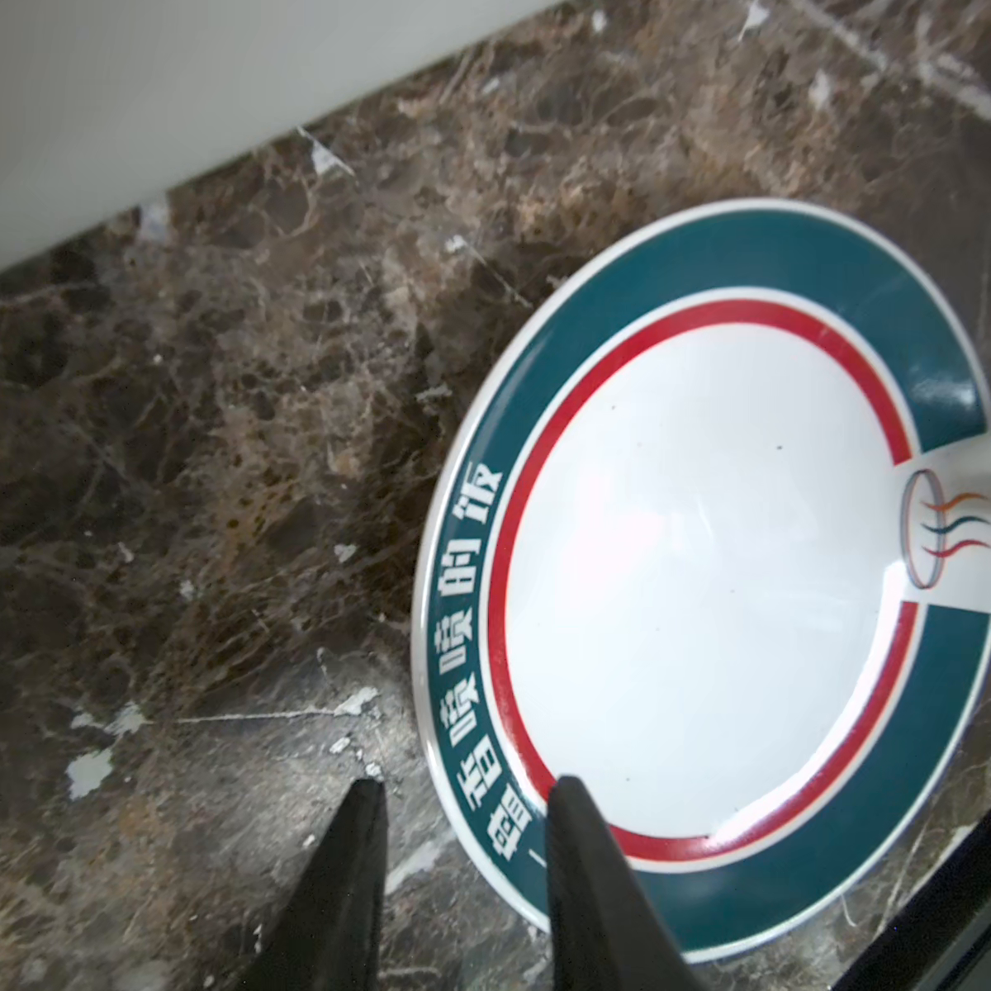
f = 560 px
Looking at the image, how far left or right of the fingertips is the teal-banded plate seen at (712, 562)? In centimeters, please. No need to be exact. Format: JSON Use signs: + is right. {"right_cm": 7}
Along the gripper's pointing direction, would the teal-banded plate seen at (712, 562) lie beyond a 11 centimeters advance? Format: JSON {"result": false}
